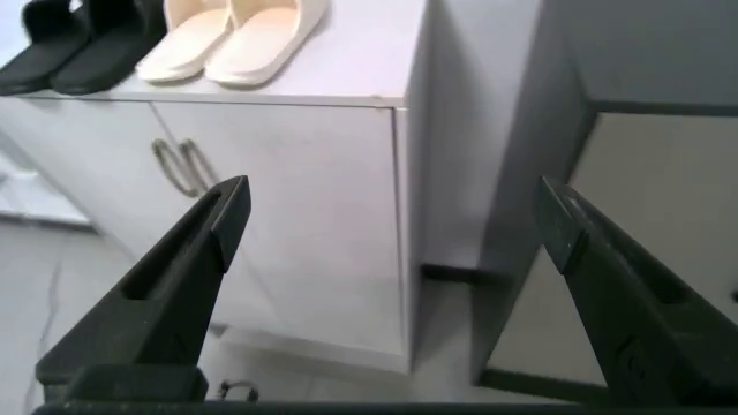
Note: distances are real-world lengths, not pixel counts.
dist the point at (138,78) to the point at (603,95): 19.5 inches
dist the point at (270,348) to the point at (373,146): 30.9 inches
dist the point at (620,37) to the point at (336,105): 12.0 inches
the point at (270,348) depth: 40.3 inches
